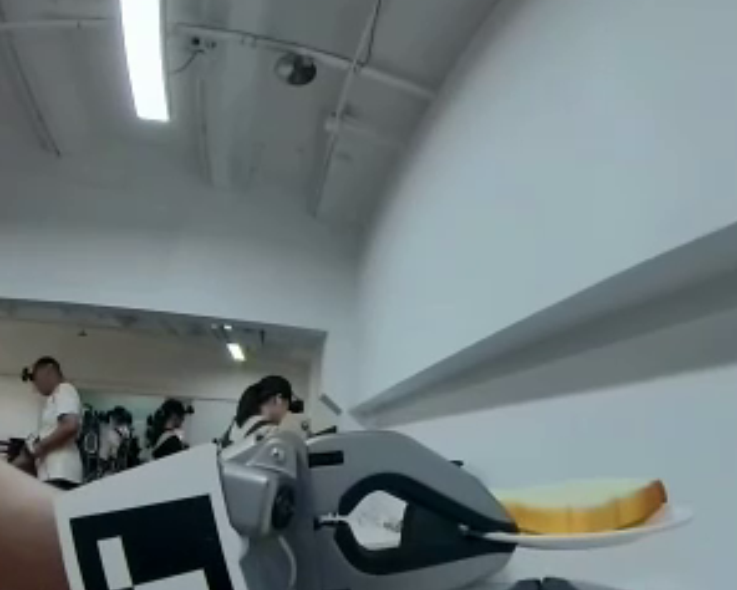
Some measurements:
Which is more close to camera, the spot at pixel (x=245, y=377) or the spot at pixel (x=474, y=429)?

the spot at pixel (x=474, y=429)

Tell me how far into the scene the spot at pixel (x=377, y=322) sits, measured from the camera. A rough figure will do.

2.4m

The spot at pixel (x=636, y=529) and the spot at pixel (x=197, y=364): which is further from the camera?

the spot at pixel (x=197, y=364)

Looking at this photo, would you say the spot at pixel (x=195, y=499) is nearer to the camera than the spot at pixel (x=260, y=185)?

yes

